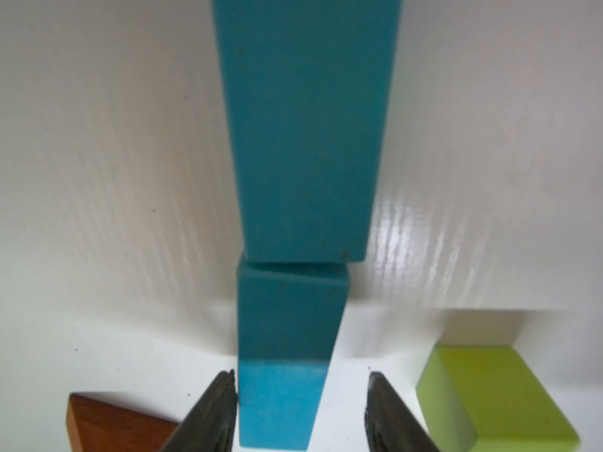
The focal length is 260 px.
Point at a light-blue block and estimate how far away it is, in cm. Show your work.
Location: (279, 385)
Edge pixels: (239, 403), (318, 406)
Apparent size = √((318 - 239)² + (406 - 403)²) = 79 px
Real size ≈ 2.6 cm
Depth = focal length × real size / apparent size = 260 × 2.6 / 79 = 8.6 cm
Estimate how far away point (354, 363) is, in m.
0.105
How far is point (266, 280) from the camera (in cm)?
6.4
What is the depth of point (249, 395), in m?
0.086
